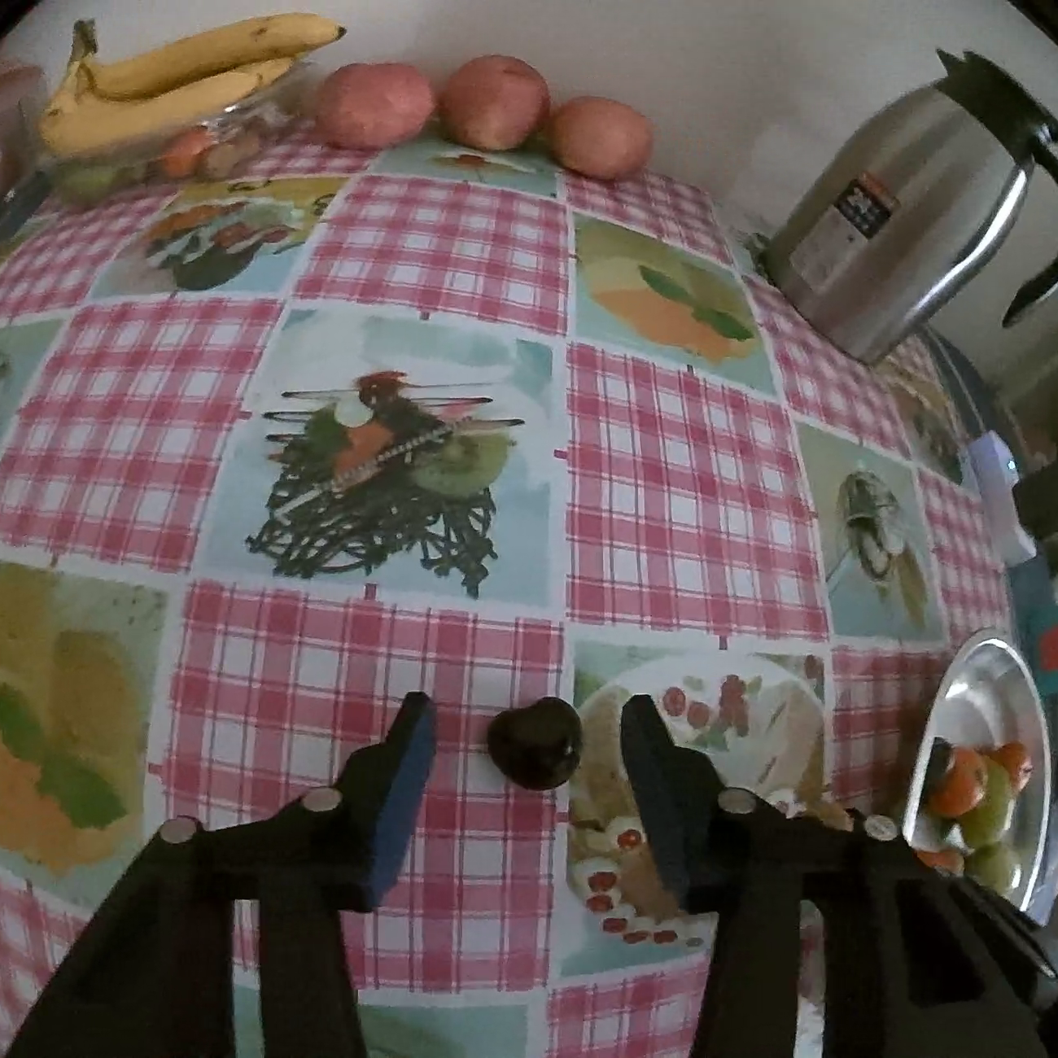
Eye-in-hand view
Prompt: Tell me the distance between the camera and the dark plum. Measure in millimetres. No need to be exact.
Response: 128

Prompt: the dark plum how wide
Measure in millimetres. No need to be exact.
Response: 26

